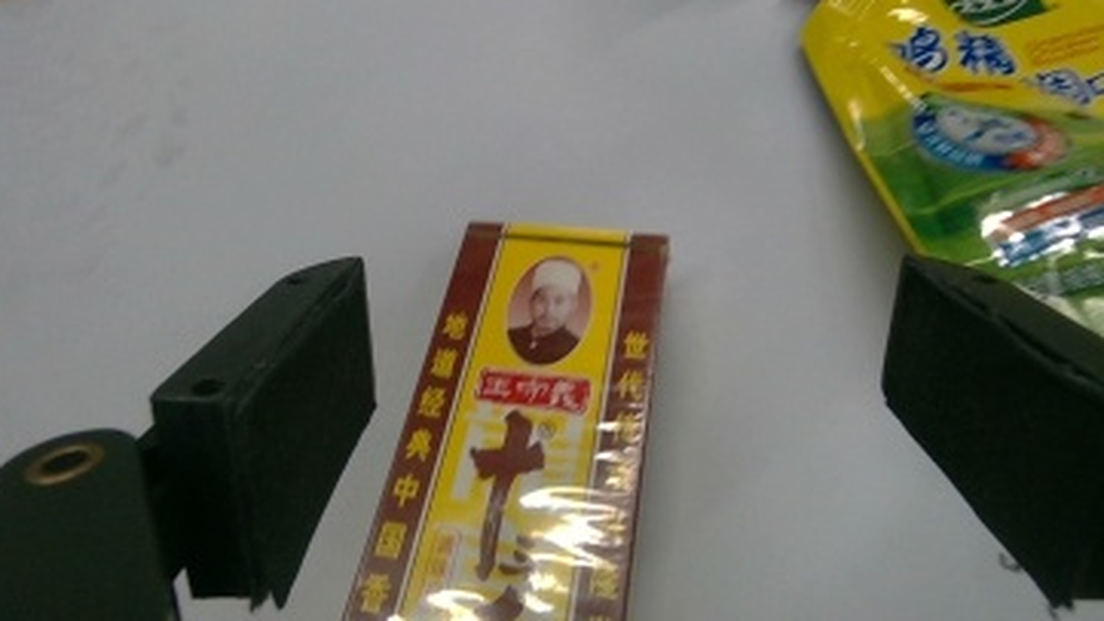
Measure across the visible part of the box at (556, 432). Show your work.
Actual span ~ 5.6 cm
Endpoints: (409, 416), (643, 443)
Apparent span = sqrt((643 - 409)**2 + (443 - 416)**2) = 236 px
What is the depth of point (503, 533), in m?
0.143
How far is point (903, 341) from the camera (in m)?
0.092
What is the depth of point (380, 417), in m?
0.188
